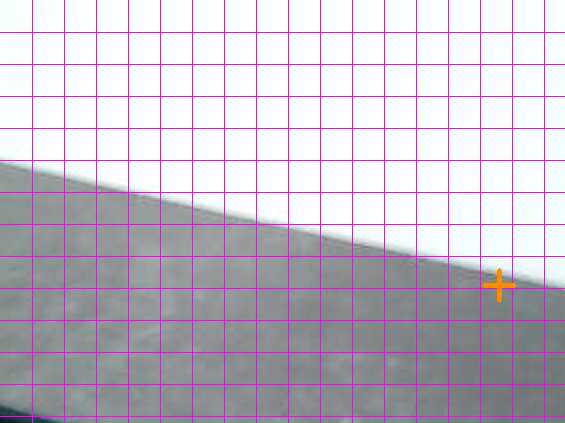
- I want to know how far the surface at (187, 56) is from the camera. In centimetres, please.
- roughly 74.9 cm
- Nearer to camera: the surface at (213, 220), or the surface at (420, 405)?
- the surface at (420, 405)
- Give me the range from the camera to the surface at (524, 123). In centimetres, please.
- roughly 70.1 cm
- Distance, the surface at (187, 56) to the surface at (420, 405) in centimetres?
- roughly 37.6 cm
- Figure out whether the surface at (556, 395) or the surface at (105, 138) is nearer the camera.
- the surface at (556, 395)
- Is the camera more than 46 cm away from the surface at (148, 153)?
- yes
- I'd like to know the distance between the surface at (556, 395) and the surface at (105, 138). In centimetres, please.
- roughly 46.0 cm
